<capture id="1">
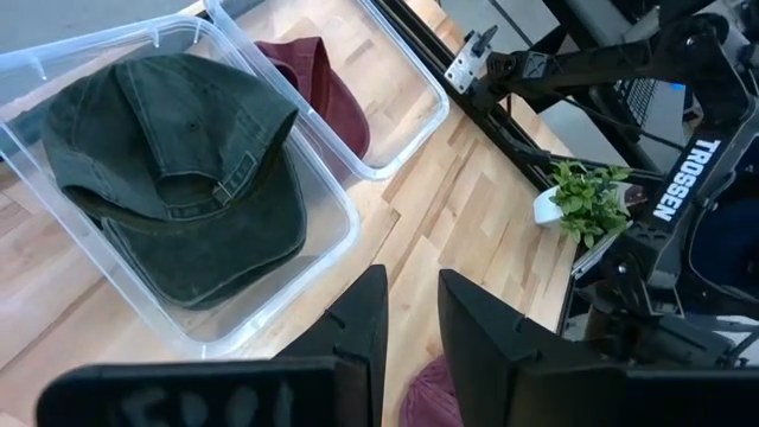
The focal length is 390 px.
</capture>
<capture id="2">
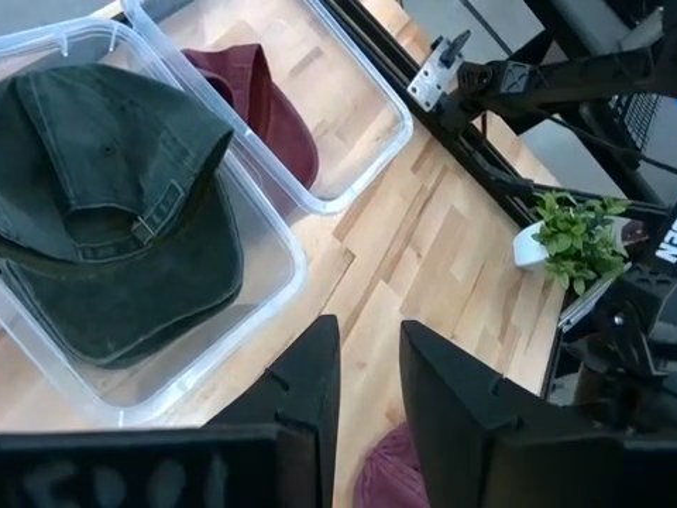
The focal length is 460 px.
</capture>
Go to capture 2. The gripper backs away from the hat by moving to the right.
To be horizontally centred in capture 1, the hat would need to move right.
